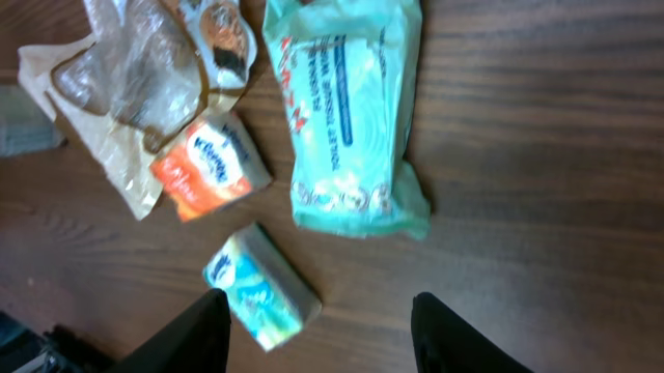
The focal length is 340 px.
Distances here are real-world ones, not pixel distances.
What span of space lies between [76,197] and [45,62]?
0.163 meters

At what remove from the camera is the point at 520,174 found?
14.7 centimetres

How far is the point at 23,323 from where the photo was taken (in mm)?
597

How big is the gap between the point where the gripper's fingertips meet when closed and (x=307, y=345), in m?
0.176

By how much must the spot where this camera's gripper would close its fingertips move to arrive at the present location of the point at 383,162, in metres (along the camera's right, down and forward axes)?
(0.024, -0.045, 0.055)

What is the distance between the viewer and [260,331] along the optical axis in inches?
8.86

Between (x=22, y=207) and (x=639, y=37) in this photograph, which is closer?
(x=639, y=37)

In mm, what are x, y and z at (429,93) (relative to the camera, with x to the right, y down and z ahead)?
(46, -42, 156)

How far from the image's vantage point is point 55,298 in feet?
1.584

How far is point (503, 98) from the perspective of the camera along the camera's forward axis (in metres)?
0.142

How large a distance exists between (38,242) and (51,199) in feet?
0.356

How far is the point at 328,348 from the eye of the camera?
0.239m

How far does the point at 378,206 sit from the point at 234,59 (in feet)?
0.401

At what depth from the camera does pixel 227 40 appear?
0.646 ft

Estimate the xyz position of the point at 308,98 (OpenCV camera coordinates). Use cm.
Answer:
(-0.9, -3.9, 15.1)

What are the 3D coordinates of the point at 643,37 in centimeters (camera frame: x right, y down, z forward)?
(10.9, -5.1, 11.6)

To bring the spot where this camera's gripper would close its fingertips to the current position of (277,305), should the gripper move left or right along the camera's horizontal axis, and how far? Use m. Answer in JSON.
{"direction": "left", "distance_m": 0.032}

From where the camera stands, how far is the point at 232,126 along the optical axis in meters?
0.198

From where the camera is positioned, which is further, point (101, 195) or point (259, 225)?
point (101, 195)

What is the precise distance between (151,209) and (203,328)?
25.2cm

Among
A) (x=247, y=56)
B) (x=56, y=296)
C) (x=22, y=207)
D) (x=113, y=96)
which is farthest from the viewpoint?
(x=56, y=296)

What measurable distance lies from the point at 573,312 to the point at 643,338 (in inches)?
1.00

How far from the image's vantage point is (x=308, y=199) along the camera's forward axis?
0.573ft

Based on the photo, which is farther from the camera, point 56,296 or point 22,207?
point 56,296

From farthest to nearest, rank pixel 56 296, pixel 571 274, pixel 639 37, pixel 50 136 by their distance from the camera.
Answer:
1. pixel 56 296
2. pixel 50 136
3. pixel 571 274
4. pixel 639 37

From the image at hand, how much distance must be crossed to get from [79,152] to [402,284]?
32.9cm

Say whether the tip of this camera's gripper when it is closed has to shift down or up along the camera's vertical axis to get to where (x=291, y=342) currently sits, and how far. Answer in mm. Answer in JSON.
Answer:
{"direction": "down", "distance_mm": 86}
